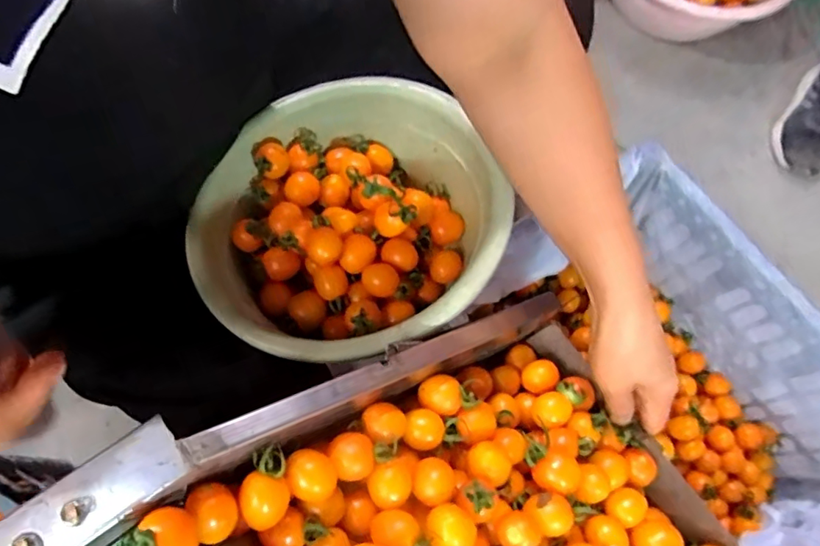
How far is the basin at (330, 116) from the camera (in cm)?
44.3
